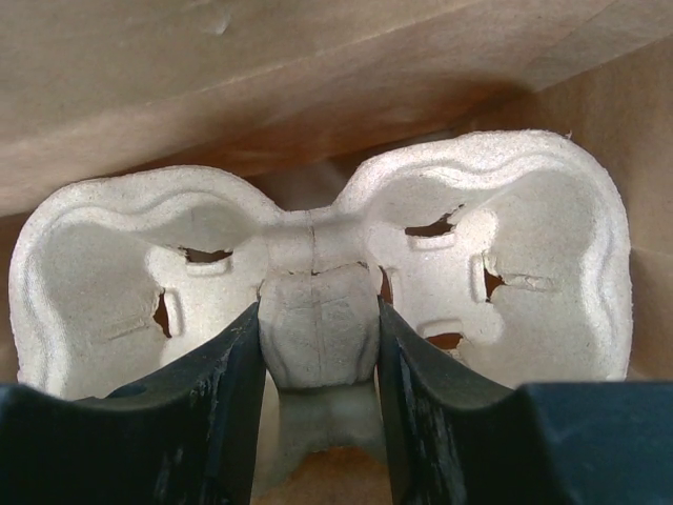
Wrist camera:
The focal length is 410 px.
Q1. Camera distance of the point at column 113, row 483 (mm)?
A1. Looks like 47 mm.

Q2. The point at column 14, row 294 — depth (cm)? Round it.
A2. About 13 cm.

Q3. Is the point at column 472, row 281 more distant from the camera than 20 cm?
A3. no

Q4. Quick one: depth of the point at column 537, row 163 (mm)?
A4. Roughly 125 mm from the viewpoint.

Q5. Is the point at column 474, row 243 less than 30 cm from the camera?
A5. yes

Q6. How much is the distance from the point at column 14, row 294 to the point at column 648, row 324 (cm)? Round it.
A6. Somewhere around 21 cm.

